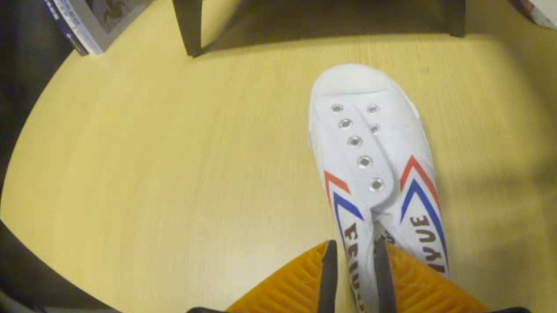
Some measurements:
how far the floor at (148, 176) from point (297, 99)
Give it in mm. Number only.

176

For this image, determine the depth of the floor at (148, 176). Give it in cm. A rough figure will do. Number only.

28

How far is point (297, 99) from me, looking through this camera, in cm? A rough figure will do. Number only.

27

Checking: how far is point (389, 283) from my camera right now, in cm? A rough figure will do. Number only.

10

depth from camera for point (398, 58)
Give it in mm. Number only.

254

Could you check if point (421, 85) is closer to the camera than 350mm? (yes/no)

yes

